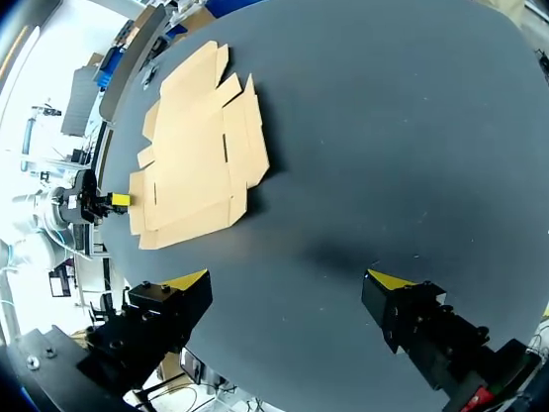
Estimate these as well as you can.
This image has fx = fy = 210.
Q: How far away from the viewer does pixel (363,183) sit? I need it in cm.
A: around 17.6cm
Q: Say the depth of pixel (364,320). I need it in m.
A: around 0.163m
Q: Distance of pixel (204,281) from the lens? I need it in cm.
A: around 10.6cm
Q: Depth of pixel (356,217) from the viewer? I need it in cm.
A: around 17.7cm
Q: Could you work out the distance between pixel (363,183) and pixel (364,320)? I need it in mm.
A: around 130mm
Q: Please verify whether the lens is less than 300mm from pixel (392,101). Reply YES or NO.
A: YES
